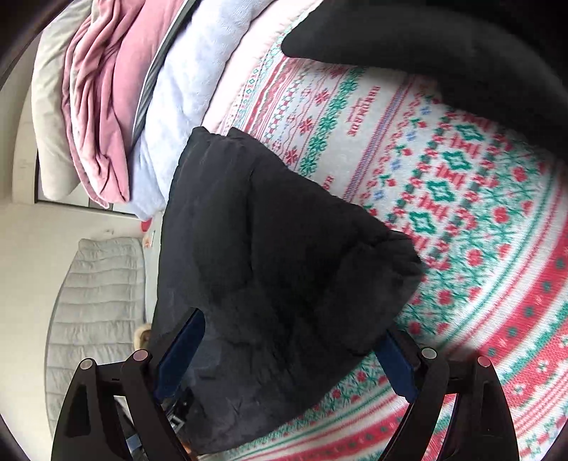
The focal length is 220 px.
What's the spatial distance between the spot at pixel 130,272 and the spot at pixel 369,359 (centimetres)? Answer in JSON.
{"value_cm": 151.6}
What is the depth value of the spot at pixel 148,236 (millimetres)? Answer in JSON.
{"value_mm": 1360}
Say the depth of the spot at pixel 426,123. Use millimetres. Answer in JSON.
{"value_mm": 81}
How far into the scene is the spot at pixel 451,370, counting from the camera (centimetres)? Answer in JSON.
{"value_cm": 5.5}
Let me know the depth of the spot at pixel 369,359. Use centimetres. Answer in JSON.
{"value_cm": 9.2}
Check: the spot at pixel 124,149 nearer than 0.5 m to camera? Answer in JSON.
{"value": true}
